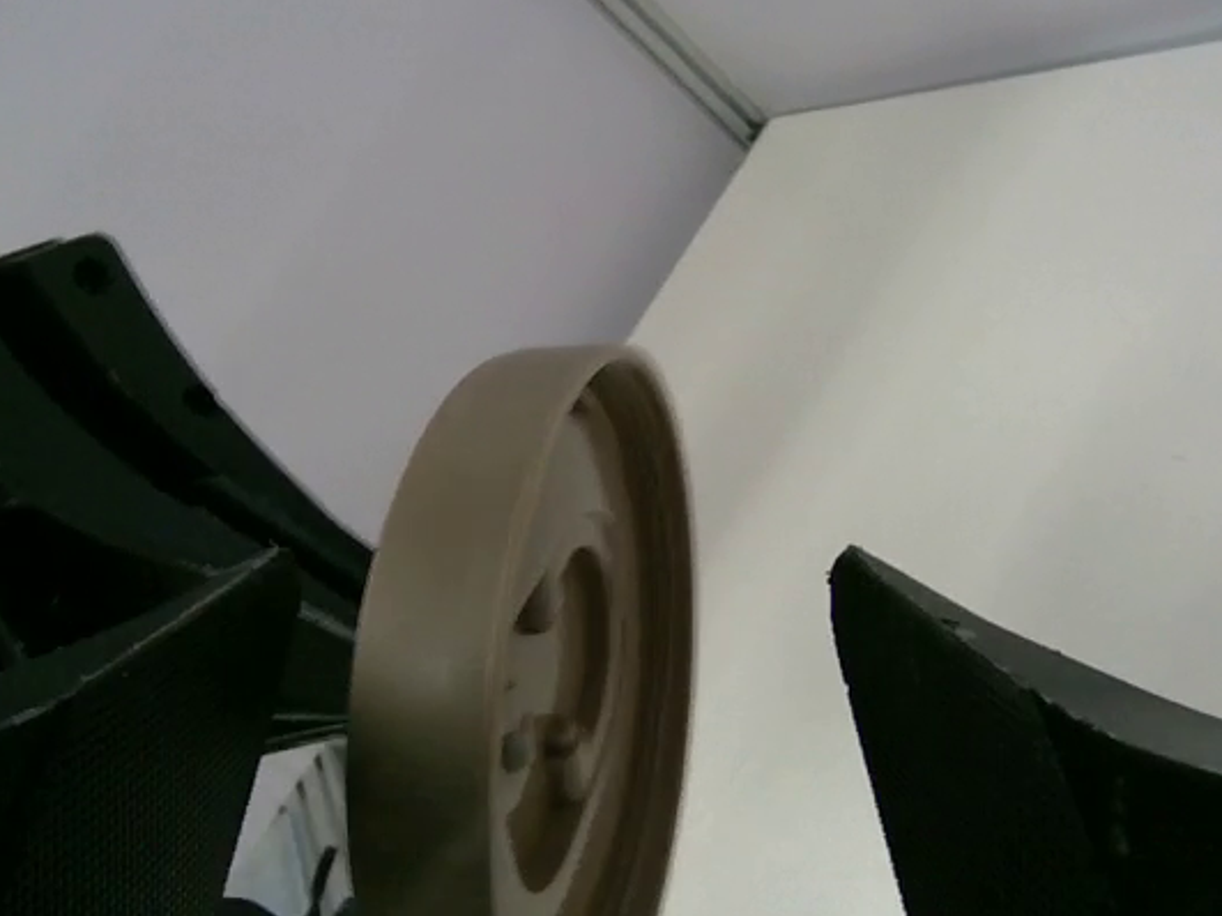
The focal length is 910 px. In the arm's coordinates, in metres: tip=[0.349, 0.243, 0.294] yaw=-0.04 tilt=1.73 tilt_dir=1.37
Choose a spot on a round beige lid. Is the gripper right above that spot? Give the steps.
Round beige lid: at (523, 668)
Spot straight below the gripper: (559, 567)
Offset right in the picture ≈ -0.008 m
Offset up in the picture ≈ -0.016 m
Picture right, in the arm's axes = (cos(yaw), sin(yaw)) = (cos(-0.04), sin(-0.04)) = (0.999, -0.040)
Picture up, in the arm's axes = (-sin(yaw), cos(yaw)) = (0.040, 0.999)
Move = offset right * picture right + offset up * picture up = -0.008 * (0.999, -0.040) + (-0.016) * (0.040, 0.999) = (-0.009, -0.016) m
New position = tip + move = (0.349, 0.243) + (-0.009, -0.016) = (0.340, 0.227) m
Length of the move = sqrt((-0.009)^2 + (-0.016)^2) = 0.018 m
Lined up (within 0.02 m)? 0.018 < 0.02, so yes
